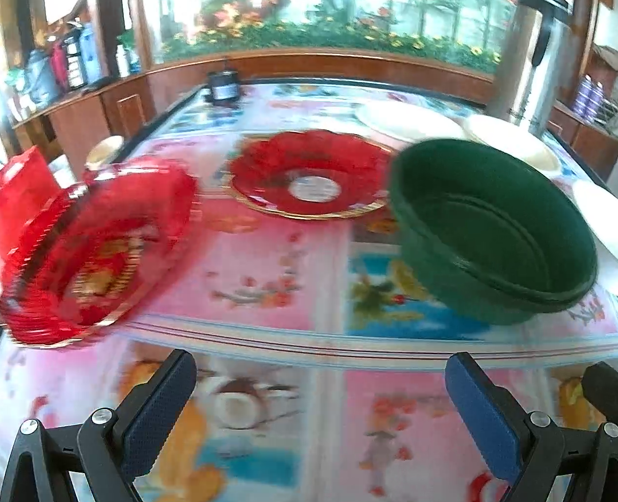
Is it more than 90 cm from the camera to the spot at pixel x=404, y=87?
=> no
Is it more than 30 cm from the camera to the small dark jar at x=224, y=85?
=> yes
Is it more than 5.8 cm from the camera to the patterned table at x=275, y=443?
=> yes
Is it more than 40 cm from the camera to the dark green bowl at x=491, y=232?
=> no
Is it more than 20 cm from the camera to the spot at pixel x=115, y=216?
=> yes
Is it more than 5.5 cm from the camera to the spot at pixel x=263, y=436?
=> yes
